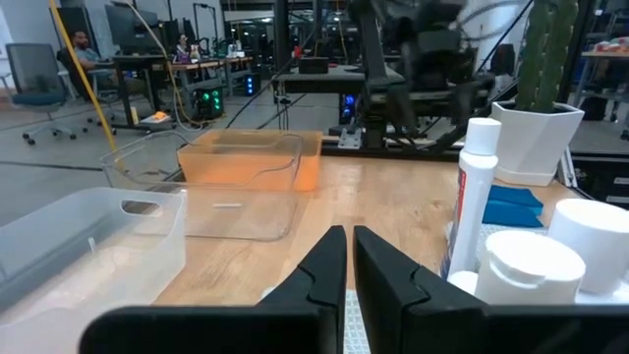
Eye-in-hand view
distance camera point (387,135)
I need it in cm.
The depth is 76.3 centimeters.
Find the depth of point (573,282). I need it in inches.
Roughly 7.7 inches from the viewpoint.
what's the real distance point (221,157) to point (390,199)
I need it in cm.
About 29.9 centimeters apart.
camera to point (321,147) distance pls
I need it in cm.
About 75.8 centimeters.
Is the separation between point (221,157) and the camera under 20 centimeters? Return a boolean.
False
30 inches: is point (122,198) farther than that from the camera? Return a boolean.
False
